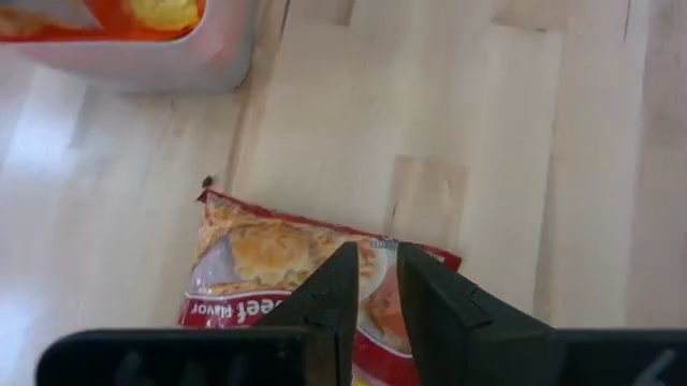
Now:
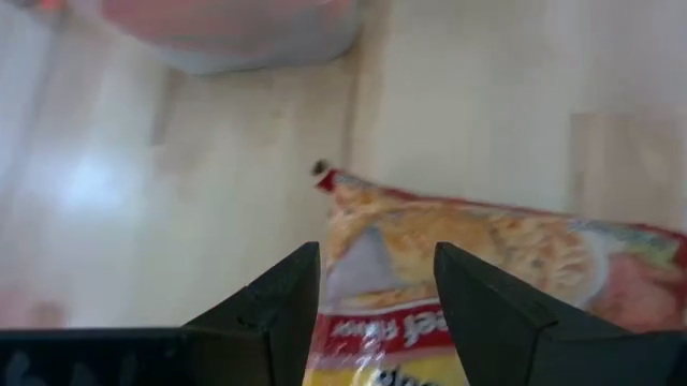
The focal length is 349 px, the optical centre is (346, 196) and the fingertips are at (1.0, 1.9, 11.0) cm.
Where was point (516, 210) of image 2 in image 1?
[339, 229]
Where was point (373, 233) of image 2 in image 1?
[225, 241]
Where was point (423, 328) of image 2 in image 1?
[250, 311]
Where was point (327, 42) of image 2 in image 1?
[220, 81]
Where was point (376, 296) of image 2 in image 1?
[222, 287]
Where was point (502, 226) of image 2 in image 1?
[320, 242]
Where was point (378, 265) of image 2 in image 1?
[226, 265]
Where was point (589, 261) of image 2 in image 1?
[376, 270]
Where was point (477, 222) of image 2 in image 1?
[303, 238]
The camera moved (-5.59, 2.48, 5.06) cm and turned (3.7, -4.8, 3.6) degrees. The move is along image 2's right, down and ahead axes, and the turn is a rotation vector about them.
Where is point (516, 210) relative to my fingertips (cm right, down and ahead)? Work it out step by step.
Match in image 1: (339, 229)
Lens distortion: small
Without the rotation = (339, 229) rotated by (-3.7, 4.8, -3.6) degrees = (371, 251)
Disparity in x = 371 − 516 = -145 px
Pixels from centre = 371 − 346 = 25 px
Depth = (focal length × move right − pixels from centre × move ahead) / disparity = (349 × (-5.59) − 25 × 5.06) / (-145) = (-1950.91 − 126.5) / (-145) = -2077.41 / (-145) = 14.3 cm
Right of the camera = (x − centre x) × depth / focal length = (516 − 346) × 14.3 / 349 = 7.0 cm
Down from the camera = (y − centre y) × depth / focal length = (210 − 196) × 14.3 / 349 = 0.6 cm
From the fingertips = (right, down, depth) − fingertips = (7.0, 0.6, 14.3) − (1.0, 1.9, 11.0) = (6.0, -1.3, 3.3) cm
Would the fingertips close on that exact spot? no
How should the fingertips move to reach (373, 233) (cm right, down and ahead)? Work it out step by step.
Match in image 1: (225, 241)
Lens distortion: small
Without the rotation = (225, 241) rotated by (-3.7, 4.8, -3.6) degrees = (259, 269)
Disparity in x = 259 − 373 = -114 px
Pixels from centre = 259 − 346 = -87 px
Depth = (focal length × move right − pixels from centre × move ahead) / disparity = (349 × (-5.59) − (-87) × 5.06) / (-114) = (-1950.91 − (-440.22)) / (-114) = -1510.69 / (-114) = 13.3 cm
Right of the camera = (x − centre x) × depth / focal length = (373 − 346) × 13.3 / 349 = 1.0 cm
Down from the camera = (y − centre y) × depth / focal length = (233 − 196) × 13.3 / 349 = 1.4 cm
From the fingertips = (right, down, depth) − fingertips = (1.0, 1.4, 13.3) − (1.0, 1.9, 11.0) = (0.0, -0.5, 2.3) cm
Would the fingertips close on that exact spot? no
